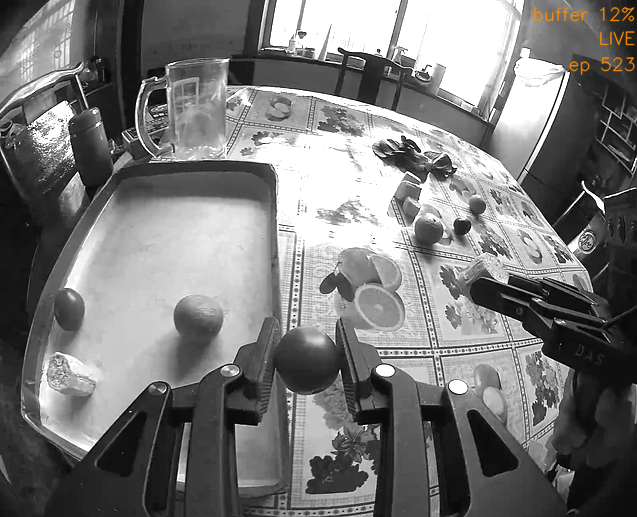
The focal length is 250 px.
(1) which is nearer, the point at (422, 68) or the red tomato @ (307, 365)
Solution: The red tomato @ (307, 365).
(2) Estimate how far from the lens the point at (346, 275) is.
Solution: 22.1 centimetres.
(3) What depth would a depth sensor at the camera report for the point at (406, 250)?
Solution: 25.8 centimetres.
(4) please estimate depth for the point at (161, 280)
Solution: 18.0 centimetres.
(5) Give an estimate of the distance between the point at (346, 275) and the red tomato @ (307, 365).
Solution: 13.4 centimetres.
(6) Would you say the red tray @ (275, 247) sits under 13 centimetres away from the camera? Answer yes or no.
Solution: No.
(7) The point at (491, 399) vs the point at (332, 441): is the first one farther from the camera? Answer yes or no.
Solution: Yes.
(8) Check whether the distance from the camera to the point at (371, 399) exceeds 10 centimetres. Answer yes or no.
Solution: No.
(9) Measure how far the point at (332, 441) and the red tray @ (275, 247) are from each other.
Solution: 15.5 centimetres.
